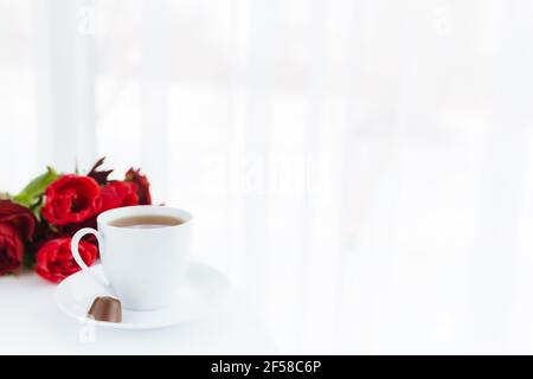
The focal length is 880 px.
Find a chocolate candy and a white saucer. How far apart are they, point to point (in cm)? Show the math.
Chocolate candy: pixel (106, 309), depth: about 74.6 cm
White saucer: pixel (133, 320), depth: about 75.8 cm
Gap across the image: about 2.4 cm
Depth gap = 75.8 - 74.6 = 1.2 cm
Straight-line distance = sqrt(gap across the image^2 + depth gap^2) = sqrt(2.4^2 + 1.2^2) = 2.7 cm
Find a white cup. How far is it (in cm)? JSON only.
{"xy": [140, 256], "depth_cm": 75.6}
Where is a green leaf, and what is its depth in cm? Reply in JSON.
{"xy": [36, 188], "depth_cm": 91.2}
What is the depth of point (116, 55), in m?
1.221
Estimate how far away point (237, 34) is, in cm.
121.4
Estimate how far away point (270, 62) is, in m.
1.217
